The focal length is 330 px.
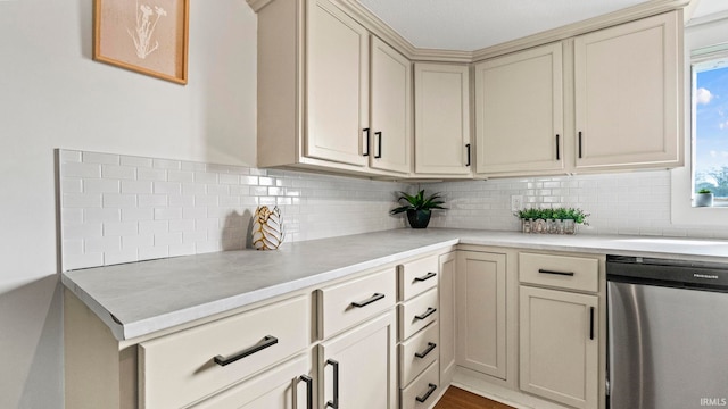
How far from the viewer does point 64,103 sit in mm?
1112

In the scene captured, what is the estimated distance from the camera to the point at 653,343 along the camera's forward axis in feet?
4.97

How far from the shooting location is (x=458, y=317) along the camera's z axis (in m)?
2.09

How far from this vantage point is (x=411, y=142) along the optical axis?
238cm

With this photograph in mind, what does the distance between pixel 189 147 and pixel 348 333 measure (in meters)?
1.03

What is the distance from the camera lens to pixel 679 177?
2027mm

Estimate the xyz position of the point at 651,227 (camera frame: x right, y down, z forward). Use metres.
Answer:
(1.80, 0.15, 2.09)

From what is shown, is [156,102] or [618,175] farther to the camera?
[618,175]

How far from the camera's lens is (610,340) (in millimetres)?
1616

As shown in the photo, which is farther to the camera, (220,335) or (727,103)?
(727,103)

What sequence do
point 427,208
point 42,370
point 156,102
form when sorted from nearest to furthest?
point 42,370
point 156,102
point 427,208

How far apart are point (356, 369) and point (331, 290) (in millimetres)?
364

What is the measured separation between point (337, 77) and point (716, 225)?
2.32m

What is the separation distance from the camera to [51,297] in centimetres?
108

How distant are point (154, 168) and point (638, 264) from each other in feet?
7.05

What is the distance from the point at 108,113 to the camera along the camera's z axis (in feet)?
3.97

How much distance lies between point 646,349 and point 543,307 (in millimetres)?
440

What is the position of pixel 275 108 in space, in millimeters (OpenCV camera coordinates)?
(-429, -467, 1625)

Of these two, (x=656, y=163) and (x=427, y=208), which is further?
(x=427, y=208)

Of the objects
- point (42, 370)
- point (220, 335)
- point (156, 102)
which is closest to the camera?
point (220, 335)

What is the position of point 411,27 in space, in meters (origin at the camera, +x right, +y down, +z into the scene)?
(0.29, -1.08, 2.04)

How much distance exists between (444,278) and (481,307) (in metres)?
0.32

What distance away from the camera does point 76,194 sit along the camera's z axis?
1135mm
